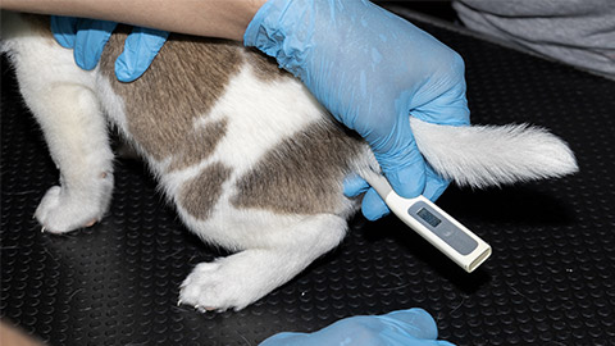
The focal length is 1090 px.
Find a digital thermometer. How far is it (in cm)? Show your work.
Position in the image: (434, 226)
Endpoints: (364, 177), (484, 260)
Size in the image = √((484 − 364)² + (260 − 177)²) = 146 px
Actual size ≈ 9.5 cm
Depth = focal length × actual size / size in the image = 1090 × 9.5 / 146 = 70.9 cm
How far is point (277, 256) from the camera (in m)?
0.773
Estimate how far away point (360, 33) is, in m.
0.702
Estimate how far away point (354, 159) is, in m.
0.743
